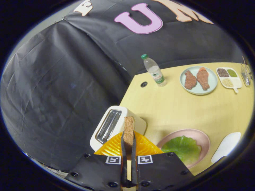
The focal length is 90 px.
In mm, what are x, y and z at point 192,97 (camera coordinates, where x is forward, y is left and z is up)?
(305, -282, -9)

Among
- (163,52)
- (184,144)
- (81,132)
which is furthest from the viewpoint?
(81,132)

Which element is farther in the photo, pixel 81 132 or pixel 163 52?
pixel 81 132

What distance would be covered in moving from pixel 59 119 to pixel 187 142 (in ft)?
2.532

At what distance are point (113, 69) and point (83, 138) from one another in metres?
0.744

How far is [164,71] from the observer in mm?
535

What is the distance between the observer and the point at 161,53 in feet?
1.737

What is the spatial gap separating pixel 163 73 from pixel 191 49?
29.5cm

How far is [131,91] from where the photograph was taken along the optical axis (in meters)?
0.627

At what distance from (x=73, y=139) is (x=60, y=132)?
136mm

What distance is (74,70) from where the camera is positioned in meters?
0.556

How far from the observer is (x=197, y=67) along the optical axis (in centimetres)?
33.6

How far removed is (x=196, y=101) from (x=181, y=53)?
404 mm

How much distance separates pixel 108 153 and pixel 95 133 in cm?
24.1

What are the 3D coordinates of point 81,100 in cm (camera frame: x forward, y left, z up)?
(59.8, 35.1, -4.0)

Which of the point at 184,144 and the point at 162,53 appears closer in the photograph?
the point at 184,144

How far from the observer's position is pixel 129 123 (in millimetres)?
137

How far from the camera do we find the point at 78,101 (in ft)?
1.924

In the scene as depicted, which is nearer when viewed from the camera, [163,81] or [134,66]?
[163,81]

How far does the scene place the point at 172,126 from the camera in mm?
287

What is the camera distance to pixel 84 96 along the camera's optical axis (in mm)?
614

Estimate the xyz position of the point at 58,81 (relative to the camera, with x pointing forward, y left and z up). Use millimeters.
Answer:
(491, 514, 128)

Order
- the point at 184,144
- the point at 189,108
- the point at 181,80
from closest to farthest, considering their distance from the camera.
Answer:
the point at 184,144, the point at 189,108, the point at 181,80
